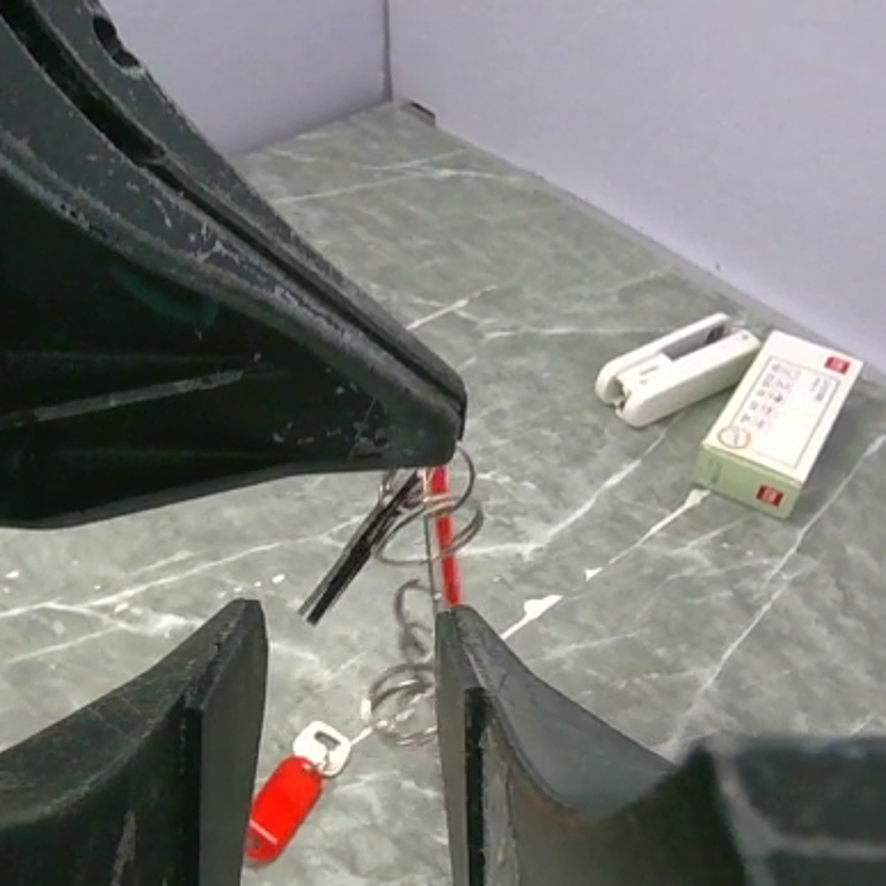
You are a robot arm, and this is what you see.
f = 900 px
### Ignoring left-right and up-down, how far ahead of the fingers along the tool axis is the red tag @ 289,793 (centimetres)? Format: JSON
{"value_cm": 7.2}

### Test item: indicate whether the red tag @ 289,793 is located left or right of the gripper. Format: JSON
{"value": "left"}

